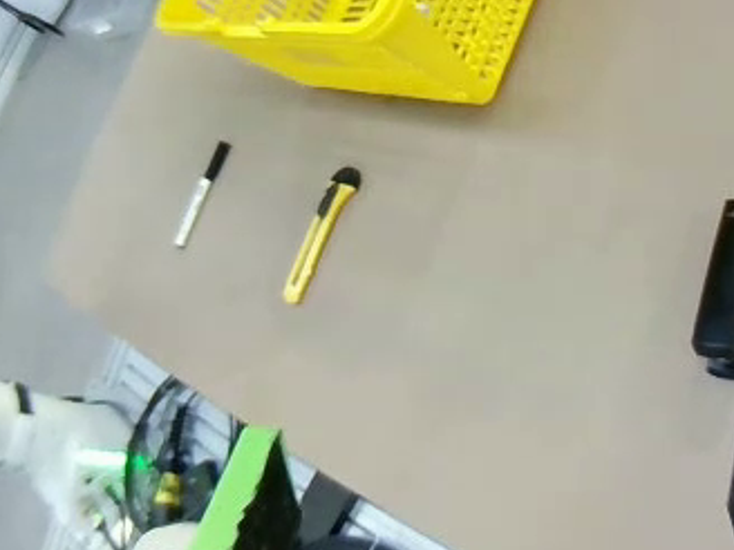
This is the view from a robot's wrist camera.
Tell me the distance from the camera to the surface at (164, 470). No need to be exact.
42 inches
depth check: the surface at (527, 470) vs the surface at (189, 253), which is farther
The surface at (189, 253)
Compute the norm of the vector from the surface at (153, 159) to the surface at (164, 470). No need to be exact.
16 inches
What's the camera's distance to the surface at (171, 57)? No need to be exact.
45 inches
For this image, determine the depth of the surface at (600, 408). No need to be exact.
22 inches
Distance of the surface at (153, 159) from the lens? No need to be exact.
42 inches
